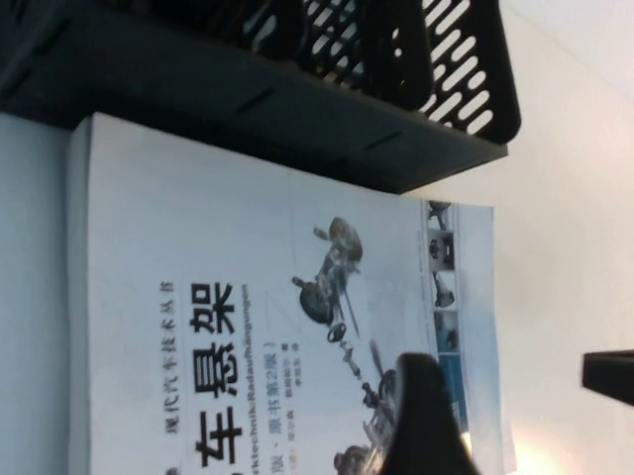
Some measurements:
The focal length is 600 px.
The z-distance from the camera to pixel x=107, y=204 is 276 mm.
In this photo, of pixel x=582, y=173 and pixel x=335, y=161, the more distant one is pixel x=582, y=173.
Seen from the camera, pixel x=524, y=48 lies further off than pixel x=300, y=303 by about 297 mm.
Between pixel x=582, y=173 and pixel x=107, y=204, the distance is 550 mm.
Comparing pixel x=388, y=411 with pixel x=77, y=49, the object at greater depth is pixel x=388, y=411.
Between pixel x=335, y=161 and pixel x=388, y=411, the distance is 153 mm.
